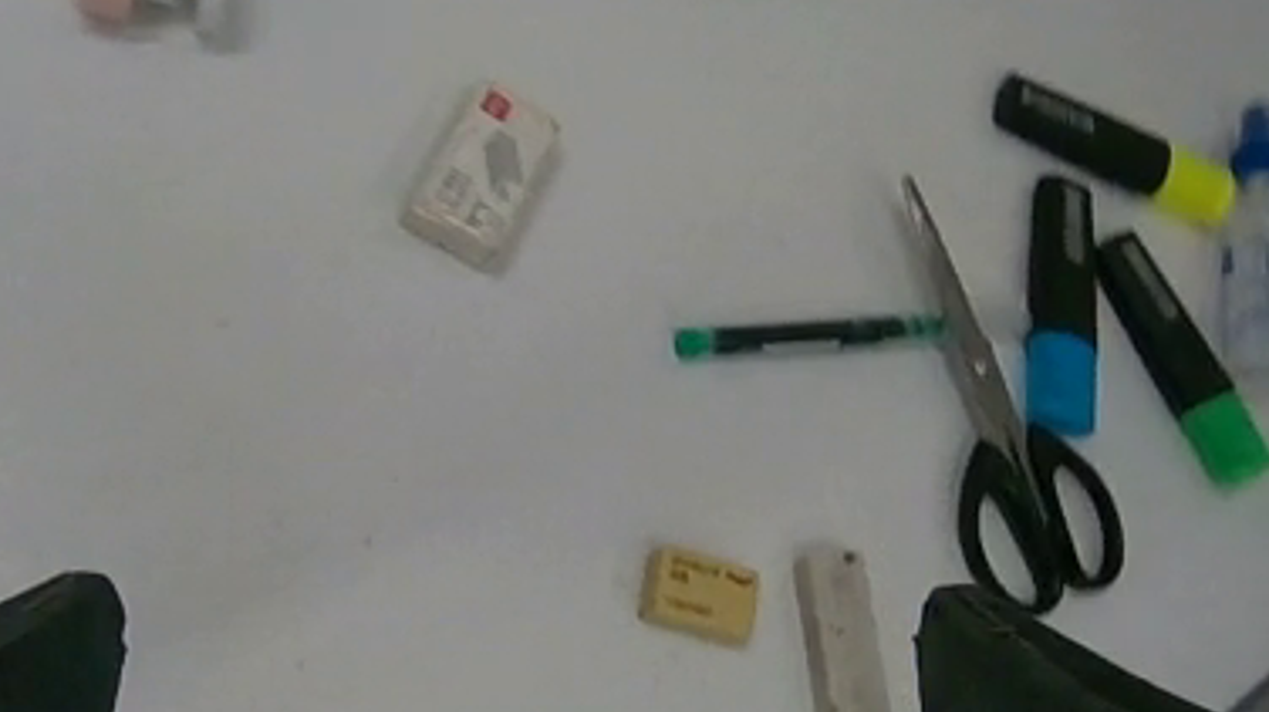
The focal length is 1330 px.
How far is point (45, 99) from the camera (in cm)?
37.2
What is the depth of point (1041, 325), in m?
0.468
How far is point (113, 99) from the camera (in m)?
0.379
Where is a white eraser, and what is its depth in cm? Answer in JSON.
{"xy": [480, 183], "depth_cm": 39.7}
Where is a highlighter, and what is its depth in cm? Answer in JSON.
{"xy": [1058, 123], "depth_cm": 49.8}
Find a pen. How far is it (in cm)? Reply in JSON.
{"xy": [838, 332], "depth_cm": 43.9}
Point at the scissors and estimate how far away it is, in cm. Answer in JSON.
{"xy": [1014, 470], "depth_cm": 44.6}
